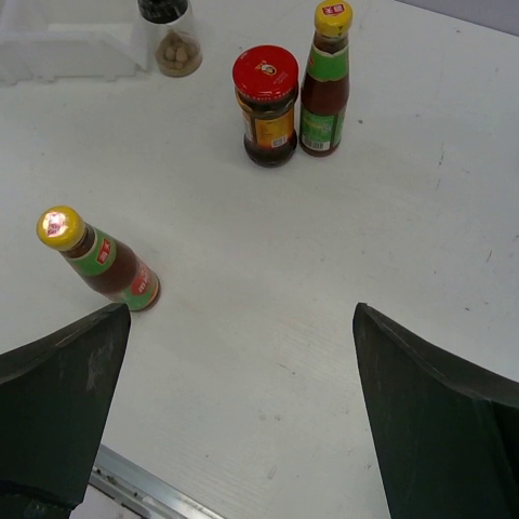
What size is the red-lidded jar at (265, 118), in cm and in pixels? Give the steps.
Real span ≈ 13.7 cm
Edge pixels: (265, 45), (265, 165)
Apparent span = 165 − 45 = 120 px
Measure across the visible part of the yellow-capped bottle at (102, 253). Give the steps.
Real span ≈ 4.3 cm
Edge pixels: (81, 276), (116, 240)
Apparent span = √((116 − 81)² + (276 − 240)²) = 50 px
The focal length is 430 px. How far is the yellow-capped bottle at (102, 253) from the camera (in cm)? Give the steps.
Depth = focal length × real span / apparent span = 430 × 4.3 / 50 = 37.0 cm
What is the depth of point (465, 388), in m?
0.077
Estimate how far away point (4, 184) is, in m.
0.555
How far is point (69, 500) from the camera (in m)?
0.104
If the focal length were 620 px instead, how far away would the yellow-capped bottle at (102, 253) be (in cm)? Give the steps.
Depth = focal length × real span / apparent span = 620 × 4.3 / 50 = 53.3 cm
